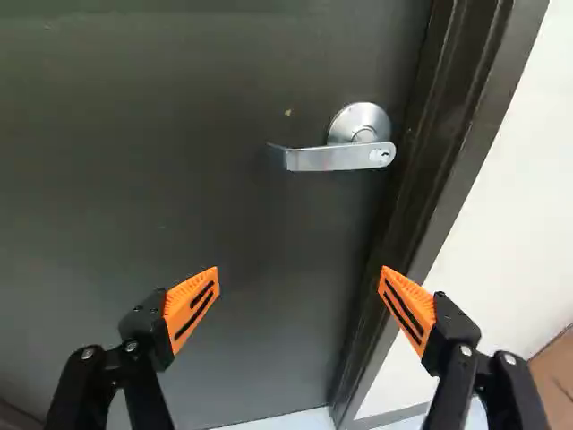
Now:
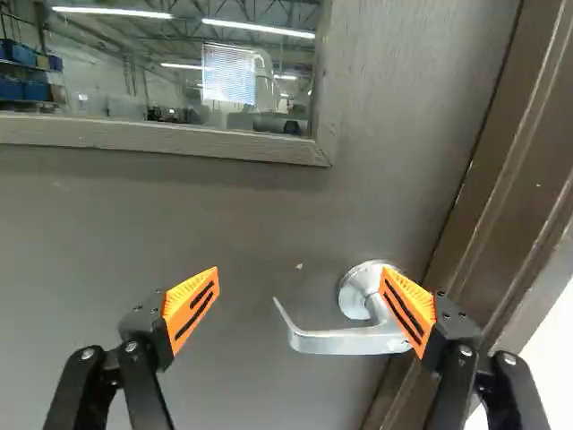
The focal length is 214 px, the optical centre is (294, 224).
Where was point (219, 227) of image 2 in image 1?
[208, 71]
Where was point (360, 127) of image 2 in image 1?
out of view
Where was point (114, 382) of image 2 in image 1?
on the gripper
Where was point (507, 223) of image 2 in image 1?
[468, 22]
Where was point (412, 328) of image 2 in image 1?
on the gripper
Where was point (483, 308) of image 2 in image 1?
[452, 116]
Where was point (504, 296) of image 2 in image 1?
[468, 93]
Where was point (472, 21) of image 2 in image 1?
out of view
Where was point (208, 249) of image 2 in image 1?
[201, 98]
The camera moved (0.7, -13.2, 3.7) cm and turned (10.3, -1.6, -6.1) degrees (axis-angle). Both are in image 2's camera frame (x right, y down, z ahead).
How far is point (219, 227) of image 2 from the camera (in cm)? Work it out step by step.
Match in image 1: (208, 71)
Lens distortion: small
Corrected for the turn = (208, 71) rotated by (-10.3, 1.6, 6.1) degrees = (236, 117)
Disparity in y = 117 - 227 = -110 px
Pixels from centre = 117 - 224 = -107 px
Depth = (focal length * move down - pixels from centre * move ahead) / disparity = (214 * (-13.2) - (-107) * 3.7) / (-110) = (-2824.8 - (-395.9)) / (-110) = -2428.9 / (-110) = 22.1 cm
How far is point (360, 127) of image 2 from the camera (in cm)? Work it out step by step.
Match in image 1: out of view, so can't triangulate
Estimated depth: about 19.2 cm
